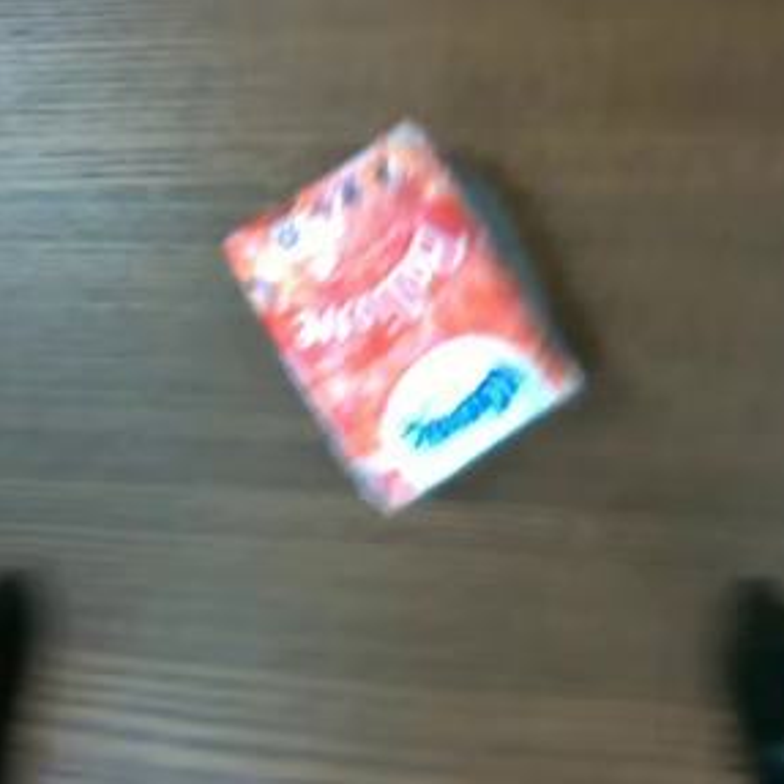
In this image, the depth of the red packet is roughly 8 in.
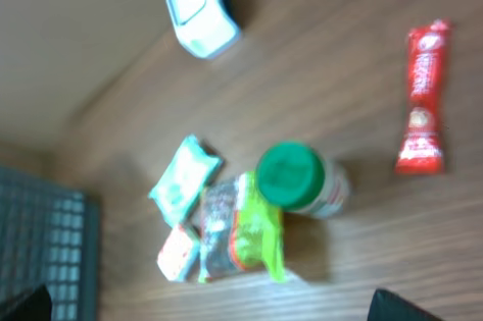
In this image, the depth of the green-lidded jar is roughly 12 in.
